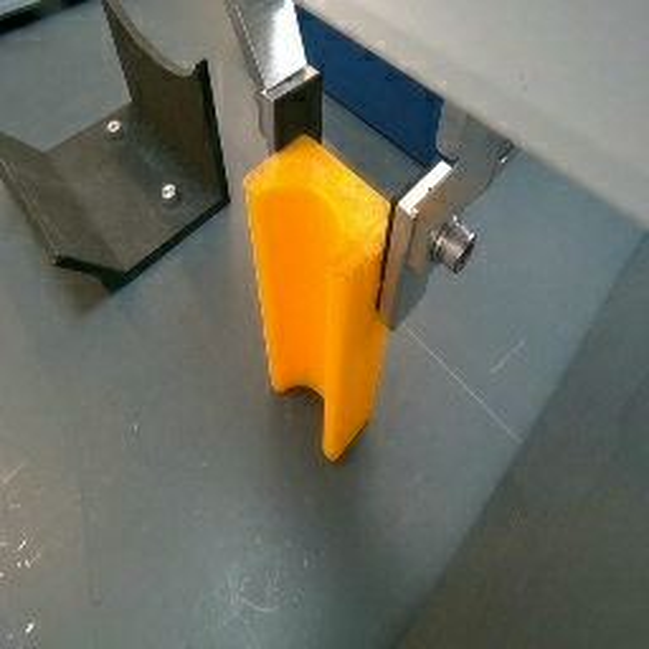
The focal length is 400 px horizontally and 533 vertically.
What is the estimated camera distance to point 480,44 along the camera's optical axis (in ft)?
0.21

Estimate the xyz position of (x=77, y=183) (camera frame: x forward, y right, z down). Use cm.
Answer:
(26.9, -16.4, -7.4)

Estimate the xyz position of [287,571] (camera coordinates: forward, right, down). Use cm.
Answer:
(17.0, -1.3, 7.9)

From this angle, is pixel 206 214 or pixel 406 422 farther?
pixel 206 214

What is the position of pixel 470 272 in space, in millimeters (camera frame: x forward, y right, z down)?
(246, 95, -25)

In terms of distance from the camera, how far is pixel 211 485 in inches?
7.34

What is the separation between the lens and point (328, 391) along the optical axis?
153 mm

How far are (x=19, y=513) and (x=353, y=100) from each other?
0.29 m

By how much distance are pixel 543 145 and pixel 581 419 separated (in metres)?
0.15

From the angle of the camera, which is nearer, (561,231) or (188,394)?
(188,394)

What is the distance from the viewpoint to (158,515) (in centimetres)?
18.0

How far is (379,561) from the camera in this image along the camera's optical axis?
172 millimetres

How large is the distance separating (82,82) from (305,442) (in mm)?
312

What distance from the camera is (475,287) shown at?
240 millimetres

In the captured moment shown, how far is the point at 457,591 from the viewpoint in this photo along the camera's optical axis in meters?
0.15

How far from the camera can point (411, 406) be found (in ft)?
0.67

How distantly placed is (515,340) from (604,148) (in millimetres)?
183

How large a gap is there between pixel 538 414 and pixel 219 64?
32.5cm

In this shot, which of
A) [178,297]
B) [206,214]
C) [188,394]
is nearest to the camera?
[188,394]

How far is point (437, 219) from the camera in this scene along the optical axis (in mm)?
107

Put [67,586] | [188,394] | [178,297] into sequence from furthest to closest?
[178,297] > [188,394] > [67,586]

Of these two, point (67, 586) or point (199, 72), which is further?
point (199, 72)

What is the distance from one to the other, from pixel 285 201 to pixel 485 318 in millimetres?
149
